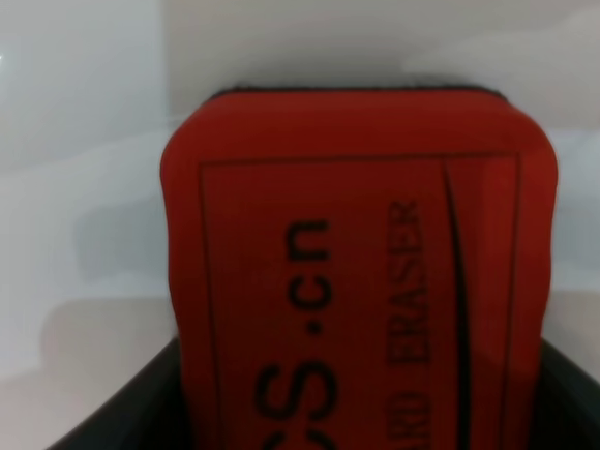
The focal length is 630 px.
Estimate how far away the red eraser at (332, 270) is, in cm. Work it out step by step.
Real size ≈ 5.7 cm
Opposite edges: (170, 270), (549, 270)
Apparent size = 549 - 170 = 379 px
Depth = focal length * real size / apparent size = 630 * 5.7 / 379 = 9.5 cm
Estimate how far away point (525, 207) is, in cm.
9.3
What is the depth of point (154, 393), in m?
0.098
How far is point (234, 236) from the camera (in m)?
0.093
